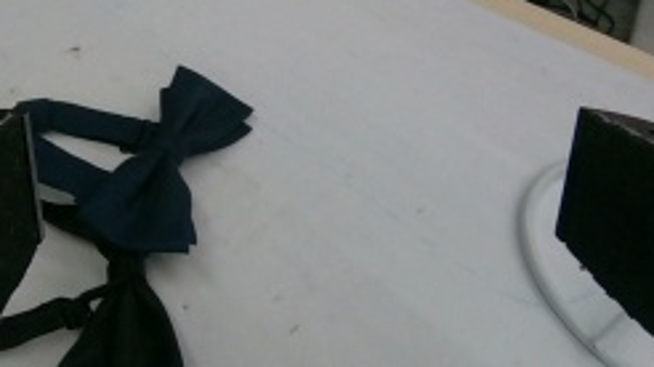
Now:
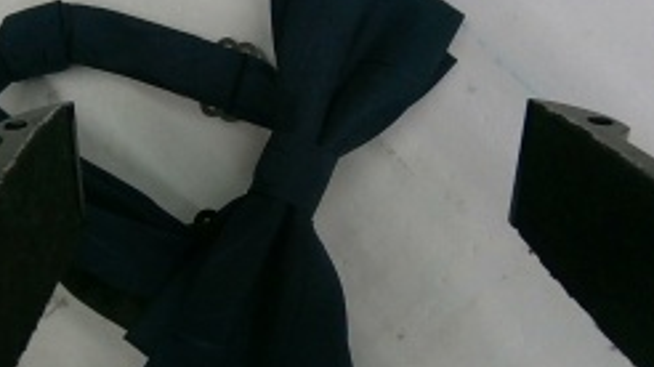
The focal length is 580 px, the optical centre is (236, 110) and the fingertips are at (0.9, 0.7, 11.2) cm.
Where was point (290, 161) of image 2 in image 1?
[164, 137]
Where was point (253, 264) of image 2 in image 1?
[143, 176]
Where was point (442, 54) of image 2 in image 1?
[243, 119]
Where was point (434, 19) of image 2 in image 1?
[238, 106]
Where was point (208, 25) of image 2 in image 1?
[126, 111]
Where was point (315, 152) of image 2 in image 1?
[178, 138]
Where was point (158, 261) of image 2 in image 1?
[89, 180]
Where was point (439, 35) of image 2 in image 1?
[241, 112]
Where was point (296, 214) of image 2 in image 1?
[169, 155]
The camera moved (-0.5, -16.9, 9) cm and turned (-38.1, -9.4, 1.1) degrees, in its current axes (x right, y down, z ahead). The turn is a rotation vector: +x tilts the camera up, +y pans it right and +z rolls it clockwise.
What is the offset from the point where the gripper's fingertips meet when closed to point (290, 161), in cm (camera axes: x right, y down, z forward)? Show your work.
In image 1: (164, 137)
Lens distortion: small
With the camera's turn undone = (164, 137) rotated by (38.1, 9.4, -1.1) degrees = (254, -301)
Disparity in y = -301 - 161 = -462 px
Pixels from centre = -301 - 110 = -411 px
Depth = (focal length × move down - pixels from centre × move ahead) / disparity = (580 × (-16.9) - (-411) × 9) / (-462) = (-9802 - (-3699)) / (-462) = -6103 / (-462) = 13.2 cm
Right of the camera = (x - centre x) × depth / focal length = (290 - 236) × 13.2 / 580 = 1.2 cm
Down from the camera = (y - centre y) × depth / focal length = (161 - 110) × 13.2 / 580 = 1.2 cm
Offset = (right, down, depth) - fingertips = (1.2, 1.2, 13.2) - (0.9, 0.7, 11.2) = (0.3, 0.5, 2.0) cm
Between the fingers? no
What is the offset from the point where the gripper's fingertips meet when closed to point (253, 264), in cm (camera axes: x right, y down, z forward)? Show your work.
In image 1: (143, 176)
Lens distortion: small
With the camera's turn undone = (143, 176) rotated by (38.1, 9.4, -1.1) degrees = (233, -245)
Disparity in y = -245 - 264 = -509 px
Pixels from centre = -245 - 110 = -355 px
Depth = (focal length × move down - pixels from centre × move ahead) / disparity = (580 × (-16.9) - (-355) × 9) / (-509) = (-9802 - (-3195)) / (-509) = -6607 / (-509) = 13.0 cm
Right of the camera = (x - centre x) × depth / focal length = (253 - 236) × 13.0 / 580 = 0.4 cm
Down from the camera = (y - centre y) × depth / focal length = (264 - 110) × 13.0 / 580 = 3.5 cm
Offset = (right, down, depth) - fingertips = (0.4, 3.5, 13.0) - (0.9, 0.7, 11.2) = (-0.5, 2.8, 1.8) cm
Between the fingers? no
